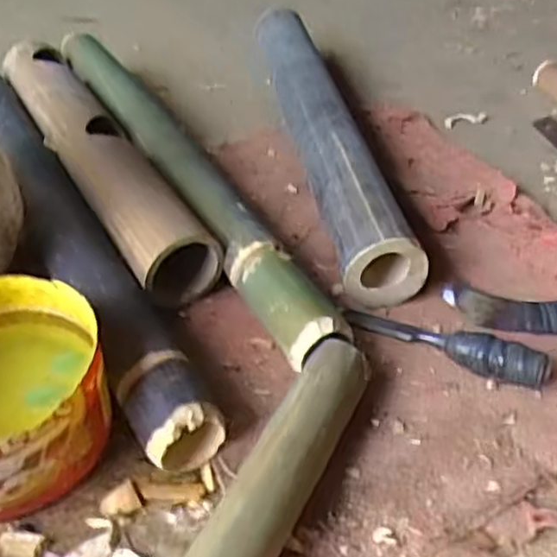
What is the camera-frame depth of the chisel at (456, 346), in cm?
62.5
